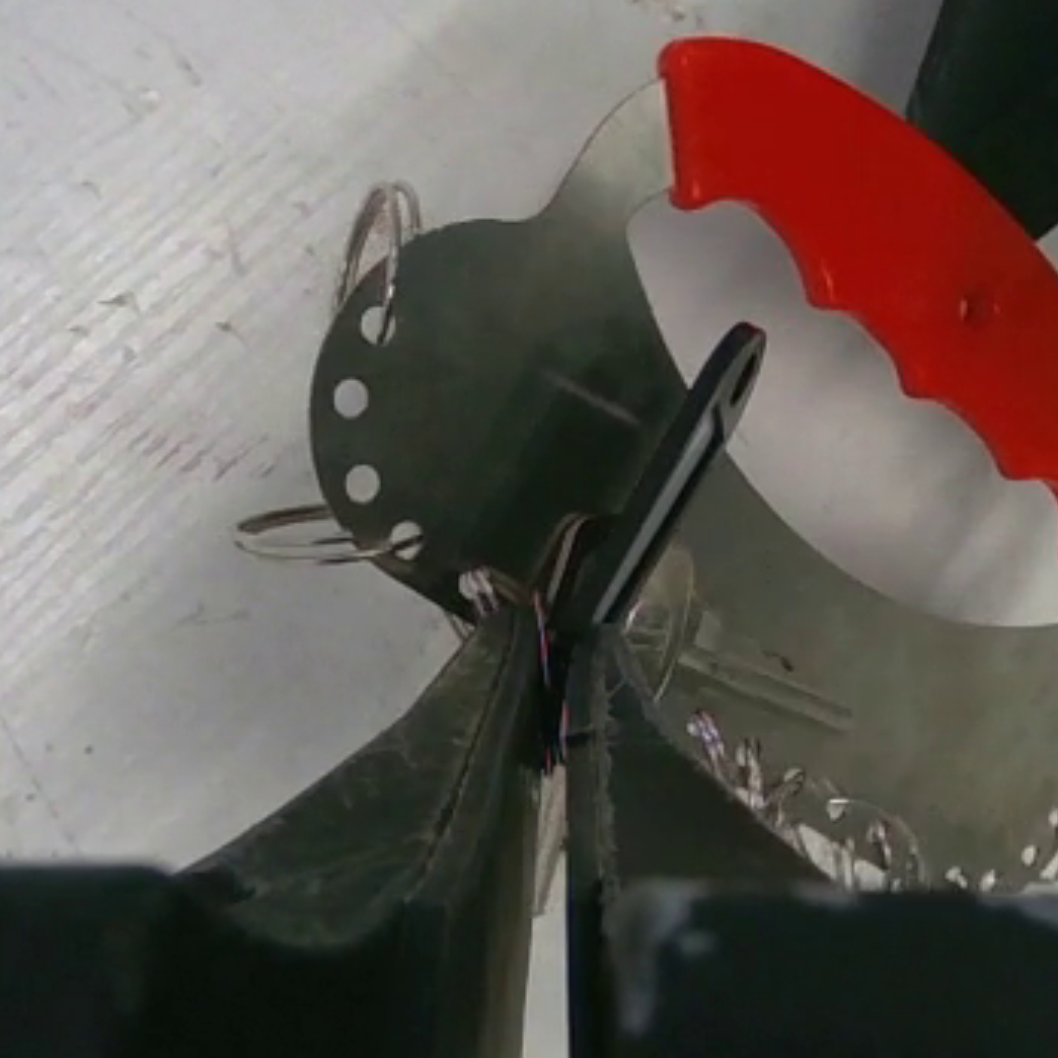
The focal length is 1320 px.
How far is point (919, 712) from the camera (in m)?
0.184
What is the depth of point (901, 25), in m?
0.237
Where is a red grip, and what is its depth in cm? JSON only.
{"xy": [919, 259], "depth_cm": 17.5}
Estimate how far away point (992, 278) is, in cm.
18.0
